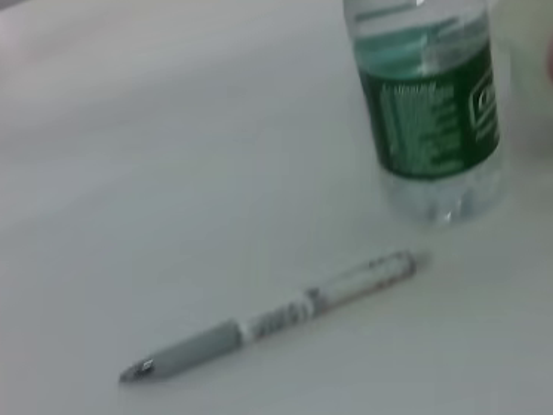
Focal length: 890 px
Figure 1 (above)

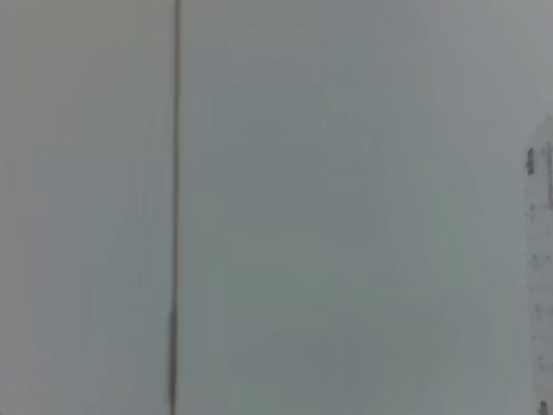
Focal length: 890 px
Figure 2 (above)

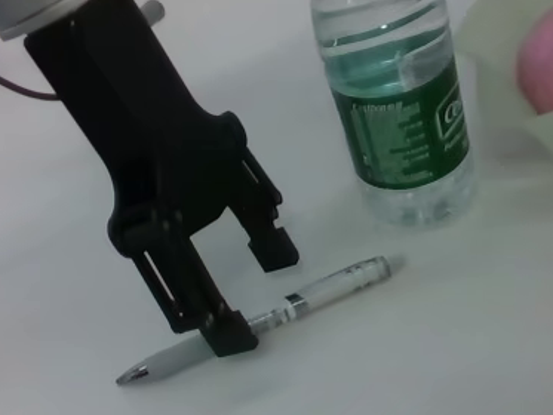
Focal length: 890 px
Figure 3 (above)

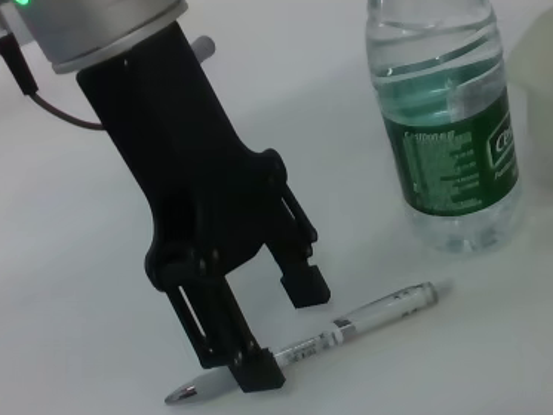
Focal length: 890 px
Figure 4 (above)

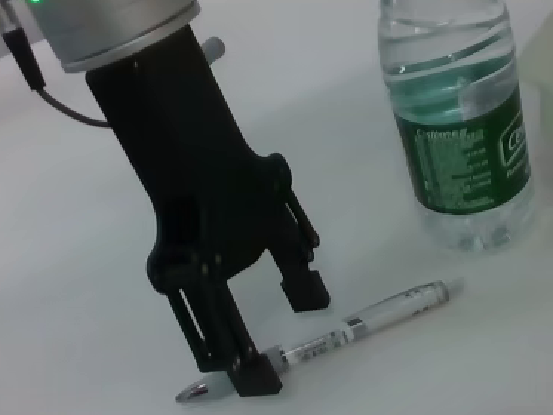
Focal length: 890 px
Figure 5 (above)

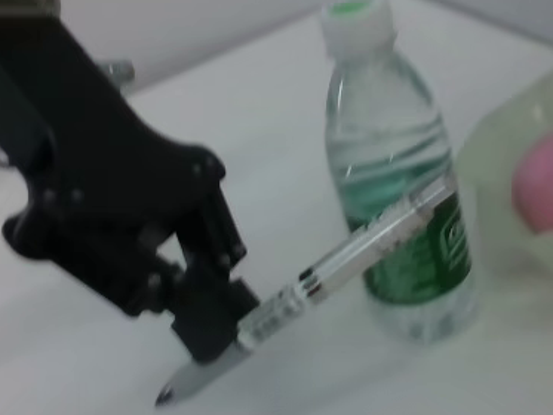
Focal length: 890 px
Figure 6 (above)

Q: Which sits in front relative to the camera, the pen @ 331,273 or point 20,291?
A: the pen @ 331,273
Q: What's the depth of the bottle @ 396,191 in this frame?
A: approximately 427 millimetres
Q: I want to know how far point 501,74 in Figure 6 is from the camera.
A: approximately 703 millimetres
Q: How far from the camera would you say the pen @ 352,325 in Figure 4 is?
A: approximately 424 millimetres
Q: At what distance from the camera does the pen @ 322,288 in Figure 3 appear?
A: approximately 427 millimetres
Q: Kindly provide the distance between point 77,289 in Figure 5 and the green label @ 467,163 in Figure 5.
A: approximately 243 millimetres
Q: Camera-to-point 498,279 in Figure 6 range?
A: approximately 501 millimetres
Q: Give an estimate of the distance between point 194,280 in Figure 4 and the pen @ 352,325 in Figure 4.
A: approximately 95 millimetres
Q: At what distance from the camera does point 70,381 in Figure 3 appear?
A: approximately 440 millimetres
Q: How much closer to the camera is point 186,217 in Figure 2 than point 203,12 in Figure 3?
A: 254 millimetres
